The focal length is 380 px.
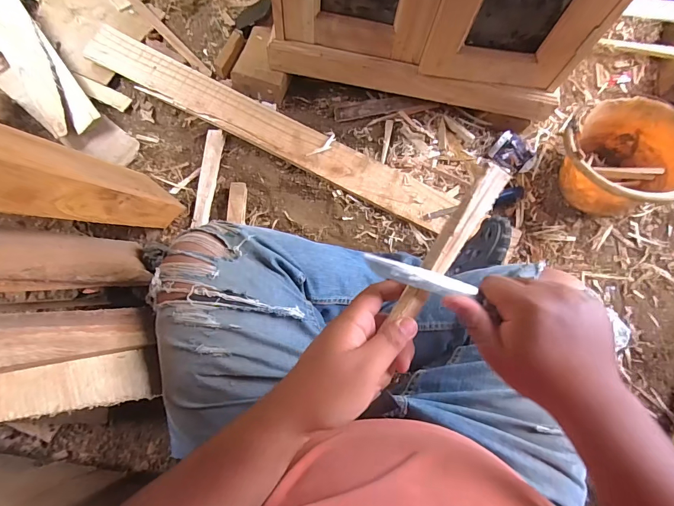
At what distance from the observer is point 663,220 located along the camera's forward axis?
846 mm

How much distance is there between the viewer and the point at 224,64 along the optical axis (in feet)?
2.92

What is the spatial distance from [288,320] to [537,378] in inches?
11.66

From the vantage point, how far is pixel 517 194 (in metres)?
0.85

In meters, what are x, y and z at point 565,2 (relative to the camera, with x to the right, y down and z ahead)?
(0.382, -0.419, 0.637)

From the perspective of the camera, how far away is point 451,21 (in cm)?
69.4

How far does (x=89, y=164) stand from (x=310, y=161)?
42.3 centimetres

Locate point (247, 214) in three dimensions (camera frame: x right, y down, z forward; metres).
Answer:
(-0.195, -0.085, 0.833)

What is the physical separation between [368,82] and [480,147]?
0.30 m

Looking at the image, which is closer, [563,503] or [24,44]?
[563,503]

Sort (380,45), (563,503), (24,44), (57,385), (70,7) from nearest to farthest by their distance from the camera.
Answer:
(57,385)
(563,503)
(380,45)
(24,44)
(70,7)

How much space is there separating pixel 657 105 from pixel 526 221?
320mm

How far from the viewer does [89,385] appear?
436mm

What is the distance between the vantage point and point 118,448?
0.66 metres

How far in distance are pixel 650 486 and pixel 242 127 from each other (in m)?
0.86

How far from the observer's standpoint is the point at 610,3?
2.053 feet

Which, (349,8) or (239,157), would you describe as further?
(239,157)

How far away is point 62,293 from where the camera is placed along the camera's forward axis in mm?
757

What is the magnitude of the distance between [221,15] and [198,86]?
24.7 cm

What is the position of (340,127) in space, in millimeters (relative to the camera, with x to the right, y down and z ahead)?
(9, -297, 900)

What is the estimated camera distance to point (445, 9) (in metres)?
0.68

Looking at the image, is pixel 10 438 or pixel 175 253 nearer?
pixel 175 253

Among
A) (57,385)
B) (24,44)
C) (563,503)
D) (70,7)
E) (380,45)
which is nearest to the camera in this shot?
(57,385)
